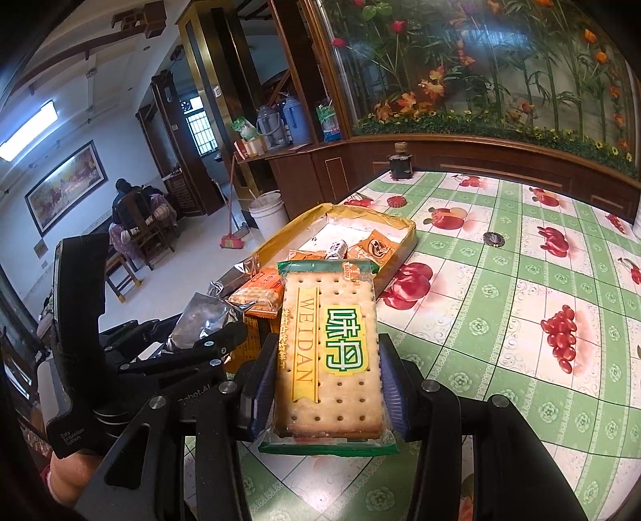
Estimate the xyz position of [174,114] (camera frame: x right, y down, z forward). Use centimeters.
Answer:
(-214.9, -227.9, 240.9)

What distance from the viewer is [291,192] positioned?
5.554ft

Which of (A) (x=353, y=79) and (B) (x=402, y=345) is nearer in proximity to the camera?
(B) (x=402, y=345)

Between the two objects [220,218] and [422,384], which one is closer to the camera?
[422,384]

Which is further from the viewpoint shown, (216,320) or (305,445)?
(216,320)

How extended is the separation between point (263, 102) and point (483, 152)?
1.815 m

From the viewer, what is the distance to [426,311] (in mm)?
260

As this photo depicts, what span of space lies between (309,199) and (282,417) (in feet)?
5.403

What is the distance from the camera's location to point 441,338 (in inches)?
8.97

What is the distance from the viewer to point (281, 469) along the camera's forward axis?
16.3 centimetres

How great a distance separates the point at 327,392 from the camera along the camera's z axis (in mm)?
94

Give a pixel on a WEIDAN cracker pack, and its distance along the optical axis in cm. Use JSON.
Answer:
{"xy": [330, 349], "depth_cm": 10.6}

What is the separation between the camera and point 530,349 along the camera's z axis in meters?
0.178

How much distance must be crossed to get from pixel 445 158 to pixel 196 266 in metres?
2.224

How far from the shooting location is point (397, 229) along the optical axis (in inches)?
14.20

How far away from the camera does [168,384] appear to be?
0.334 feet

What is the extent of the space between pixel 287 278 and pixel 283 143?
5.638 feet

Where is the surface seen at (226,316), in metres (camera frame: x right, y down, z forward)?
(-0.082, 0.033, 0.189)
